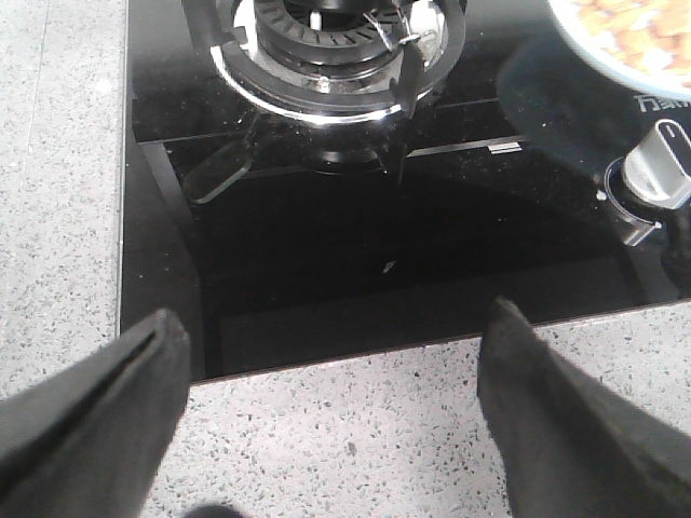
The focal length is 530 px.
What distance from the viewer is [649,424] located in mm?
74

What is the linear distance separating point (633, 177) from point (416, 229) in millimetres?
132

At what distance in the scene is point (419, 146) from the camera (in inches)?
13.48

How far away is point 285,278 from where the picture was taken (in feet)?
0.958

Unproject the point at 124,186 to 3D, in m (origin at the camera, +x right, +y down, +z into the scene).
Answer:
(-0.133, -0.030, 0.321)

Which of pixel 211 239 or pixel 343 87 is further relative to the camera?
pixel 343 87

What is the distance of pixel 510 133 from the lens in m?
0.350

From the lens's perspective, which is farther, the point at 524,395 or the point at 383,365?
the point at 383,365

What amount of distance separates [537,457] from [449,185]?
24.9 centimetres

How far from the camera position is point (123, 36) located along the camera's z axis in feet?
1.284

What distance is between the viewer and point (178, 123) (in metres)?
0.347

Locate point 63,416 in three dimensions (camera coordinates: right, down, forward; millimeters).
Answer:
(-37, 24, 70)

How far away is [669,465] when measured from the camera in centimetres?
6.5

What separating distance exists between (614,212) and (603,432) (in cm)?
27.9

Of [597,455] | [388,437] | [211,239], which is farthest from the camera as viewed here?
[211,239]

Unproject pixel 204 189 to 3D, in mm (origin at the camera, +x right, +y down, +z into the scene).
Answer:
(-86, -28, 321)

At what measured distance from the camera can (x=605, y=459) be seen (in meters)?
0.073

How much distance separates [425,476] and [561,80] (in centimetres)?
28.1

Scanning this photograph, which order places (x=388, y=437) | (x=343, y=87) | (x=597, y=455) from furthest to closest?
(x=343, y=87), (x=388, y=437), (x=597, y=455)

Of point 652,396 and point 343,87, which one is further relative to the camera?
point 343,87

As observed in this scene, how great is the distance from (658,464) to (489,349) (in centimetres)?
4.5

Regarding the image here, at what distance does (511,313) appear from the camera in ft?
0.345

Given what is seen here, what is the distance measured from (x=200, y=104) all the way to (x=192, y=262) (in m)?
0.120
